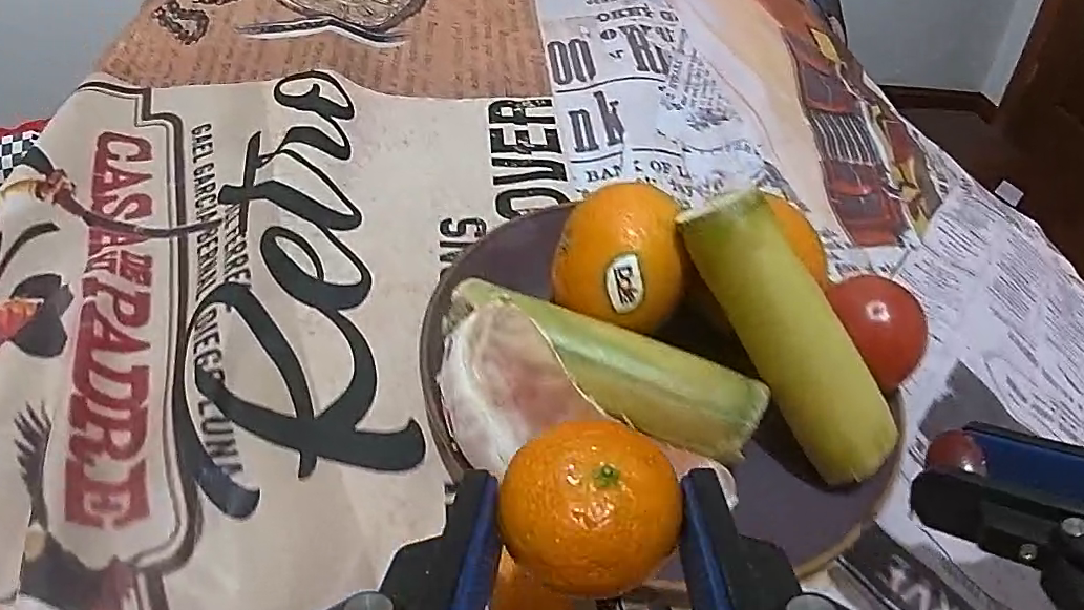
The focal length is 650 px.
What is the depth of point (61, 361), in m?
0.195
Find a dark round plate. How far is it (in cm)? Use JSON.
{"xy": [813, 509], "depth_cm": 21.5}
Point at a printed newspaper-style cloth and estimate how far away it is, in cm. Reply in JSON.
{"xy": [226, 299], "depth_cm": 24.2}
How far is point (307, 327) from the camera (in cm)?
25.3
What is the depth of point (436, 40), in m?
0.426
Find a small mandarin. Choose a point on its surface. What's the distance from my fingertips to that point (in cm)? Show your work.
Where the fingertips would meet: pixel (592, 492), depth ≈ 13.1 cm
Small mandarin: pixel (590, 506), depth ≈ 10.2 cm
Ahead = object depth − fingertip depth = 10.2 − 13.1 = -2.9 cm
Right of the fingertips ≈ 0.0 cm
Down from the fingertips ≈ -0.5 cm
Straight-line distance = √(ahead² + right² + down²) = √((-2.9)² + 0.0² + (-0.5)²) = 2.9 cm
